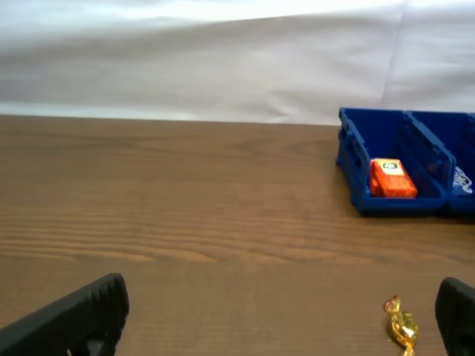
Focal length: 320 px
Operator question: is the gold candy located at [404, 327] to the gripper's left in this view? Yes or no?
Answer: No.
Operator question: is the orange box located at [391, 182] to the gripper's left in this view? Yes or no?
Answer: No.
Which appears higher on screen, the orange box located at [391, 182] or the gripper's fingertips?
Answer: The orange box located at [391, 182].
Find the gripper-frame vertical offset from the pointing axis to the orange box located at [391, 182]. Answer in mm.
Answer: down 97
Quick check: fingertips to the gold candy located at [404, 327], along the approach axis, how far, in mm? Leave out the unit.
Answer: 110
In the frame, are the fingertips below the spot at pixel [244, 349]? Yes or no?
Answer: No.
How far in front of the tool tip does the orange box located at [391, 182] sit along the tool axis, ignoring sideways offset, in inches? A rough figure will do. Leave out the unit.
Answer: 11
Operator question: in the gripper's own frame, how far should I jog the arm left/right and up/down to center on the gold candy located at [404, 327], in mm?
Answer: right 96, then down 145
